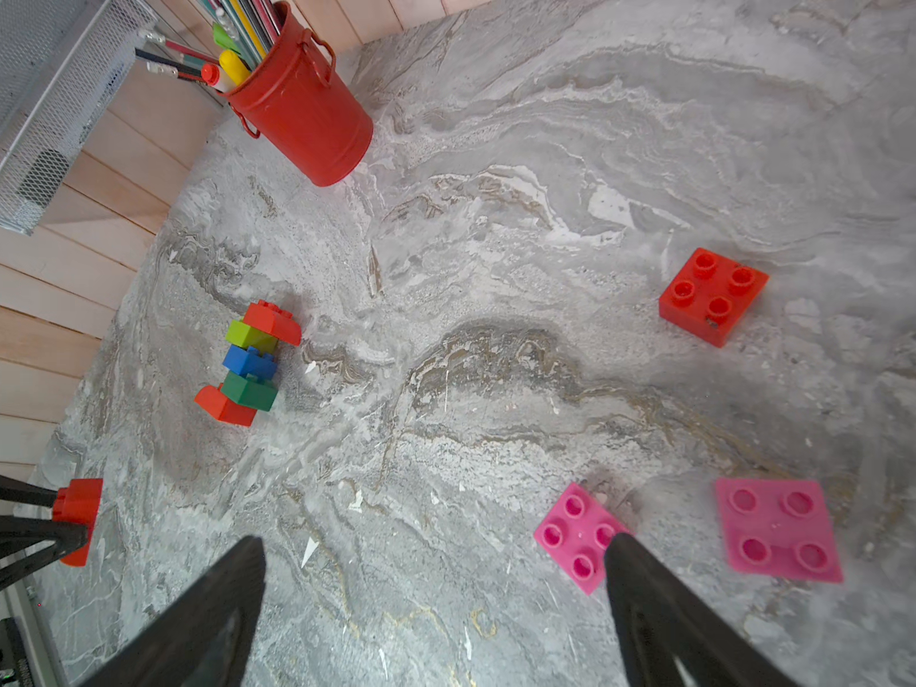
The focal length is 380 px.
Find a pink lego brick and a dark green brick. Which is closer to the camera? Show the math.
Pink lego brick: at (778, 530), depth ≈ 14.5 cm
Dark green brick: at (255, 394), depth ≈ 32.9 cm
Compare the depths: 14.5 < 32.9
Answer: pink lego brick
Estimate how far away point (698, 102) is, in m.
0.238
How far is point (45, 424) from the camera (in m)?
0.585
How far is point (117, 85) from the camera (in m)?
0.523
